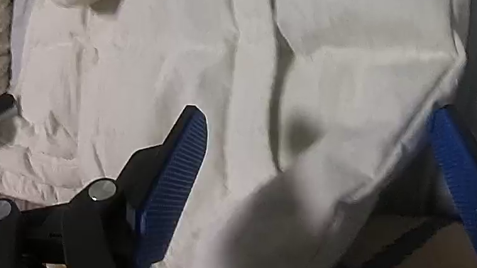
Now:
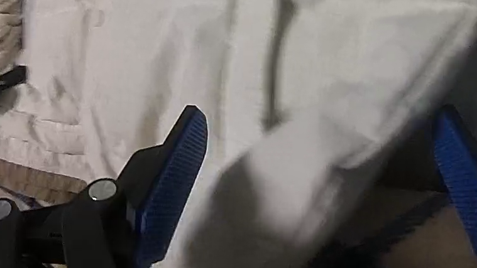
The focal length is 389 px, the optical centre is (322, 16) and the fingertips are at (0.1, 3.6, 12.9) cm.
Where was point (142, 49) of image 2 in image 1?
[140, 88]
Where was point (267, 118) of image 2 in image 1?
[271, 159]
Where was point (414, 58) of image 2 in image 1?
[406, 104]
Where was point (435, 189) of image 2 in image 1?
[429, 214]
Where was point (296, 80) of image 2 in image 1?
[297, 124]
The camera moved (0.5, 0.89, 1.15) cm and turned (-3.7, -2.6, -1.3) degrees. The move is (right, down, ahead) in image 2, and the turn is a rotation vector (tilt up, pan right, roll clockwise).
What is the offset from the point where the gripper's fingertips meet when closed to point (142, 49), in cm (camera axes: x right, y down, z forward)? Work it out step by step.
In image 1: (140, 88)
Lens distortion: too large to triangulate
Estimated depth ≈ 18.9 cm
Right of the camera ≈ -9.5 cm
Down from the camera ≈ 1.7 cm
From the fingertips = (right, down, depth) - fingertips = (-9.5, 1.7, 18.9) - (0.1, 3.6, 12.9) = (-9.6, -1.9, 6.0) cm
Between the fingers? no
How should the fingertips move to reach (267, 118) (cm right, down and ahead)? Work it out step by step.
In image 1: (271, 159)
Lens distortion: too large to triangulate
Estimated depth ≈ 14.5 cm
Right of the camera = (x - centre x) × depth / focal length = (267 - 322) × 14.5 / 389 = -2.1 cm
Down from the camera = (y - centre y) × depth / focal length = (118 - 16) × 14.5 / 389 = 3.8 cm
From the fingertips = (right, down, depth) - fingertips = (-2.1, 3.8, 14.5) - (0.1, 3.6, 12.9) = (-2.2, 0.2, 1.6) cm
Between the fingers? maybe
